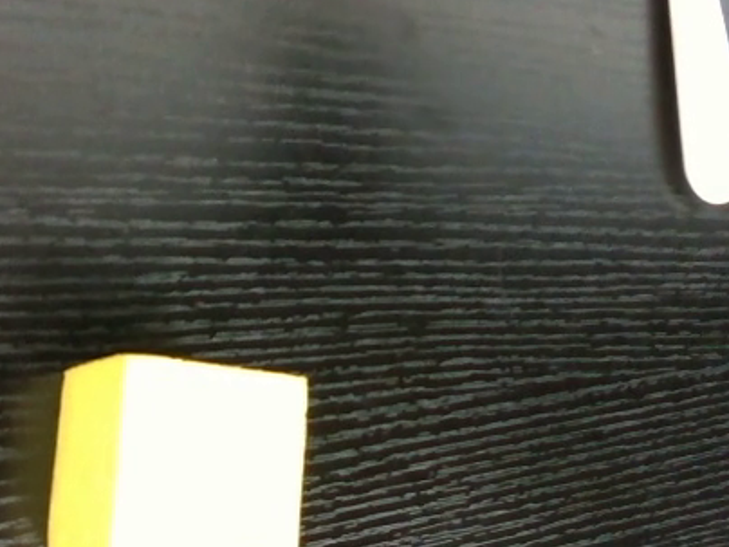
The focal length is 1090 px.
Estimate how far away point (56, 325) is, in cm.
21.7
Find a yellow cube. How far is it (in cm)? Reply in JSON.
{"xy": [179, 461], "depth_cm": 19.0}
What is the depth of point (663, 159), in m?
0.309
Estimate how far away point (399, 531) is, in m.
0.253
